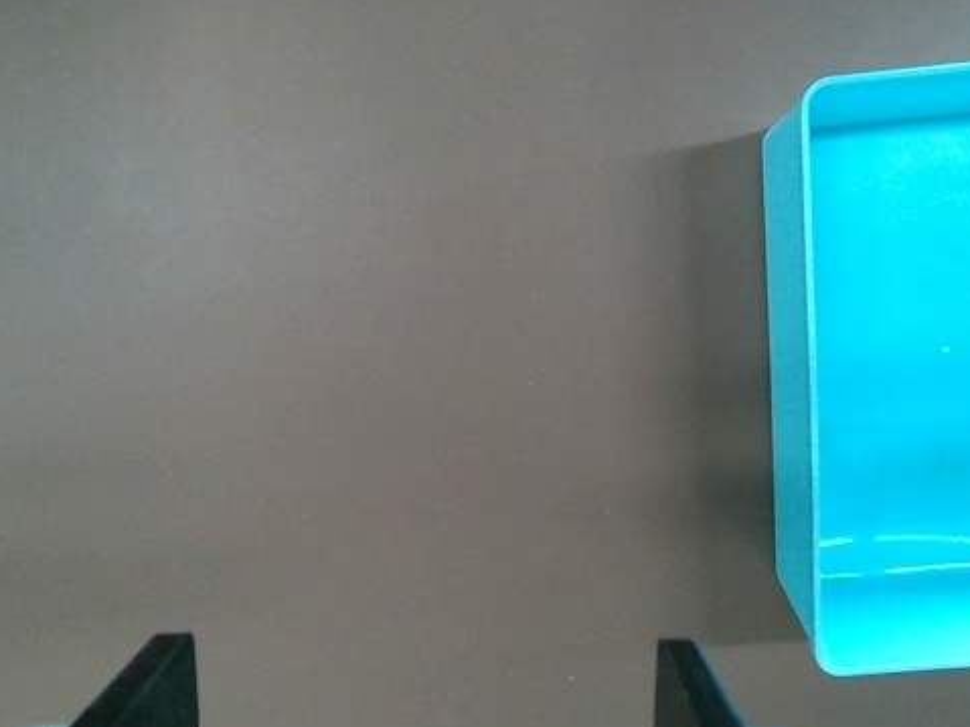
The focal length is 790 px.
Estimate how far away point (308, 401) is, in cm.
52.8
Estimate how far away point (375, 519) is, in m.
0.539
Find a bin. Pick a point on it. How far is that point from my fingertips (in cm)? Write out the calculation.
Where the fingertips would meet: at (433, 657), depth: about 16.4 cm
Bin: at (788, 389), depth: about 46.8 cm
Ahead = object depth - fingertip depth = 46.8 - 16.4 = 30.4 cm
Right of the fingertips: about 19.3 cm
Down from the fingertips: about -4.9 cm
Total distance = sqrt(ahead^2 + right^2 + down^2) = sqrt(30.4^2 + 19.3^2 + (-4.9)^2) = 36.3 cm
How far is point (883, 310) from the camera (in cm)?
49.7
